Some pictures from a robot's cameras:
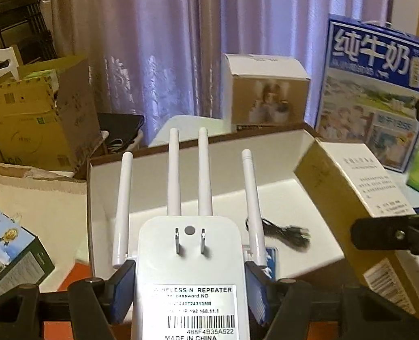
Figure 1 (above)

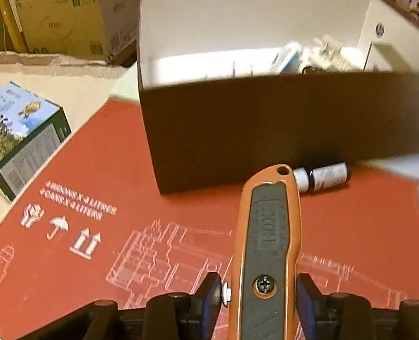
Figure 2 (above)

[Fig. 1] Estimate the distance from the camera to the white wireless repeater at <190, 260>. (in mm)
132 millimeters

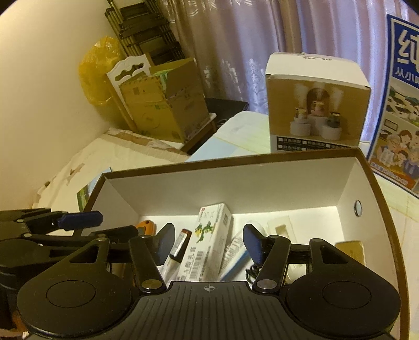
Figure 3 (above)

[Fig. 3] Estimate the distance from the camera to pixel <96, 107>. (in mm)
1250 millimeters

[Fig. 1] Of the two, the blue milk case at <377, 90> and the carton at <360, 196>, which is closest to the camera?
The carton

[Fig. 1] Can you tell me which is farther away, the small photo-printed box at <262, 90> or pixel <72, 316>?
The small photo-printed box at <262, 90>

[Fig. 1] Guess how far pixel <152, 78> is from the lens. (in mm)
1592 millimeters

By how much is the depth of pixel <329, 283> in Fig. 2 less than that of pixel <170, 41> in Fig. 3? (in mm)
1108 millimeters

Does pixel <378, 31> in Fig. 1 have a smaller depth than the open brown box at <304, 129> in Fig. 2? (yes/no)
No

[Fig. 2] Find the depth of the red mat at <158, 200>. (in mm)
308 millimeters

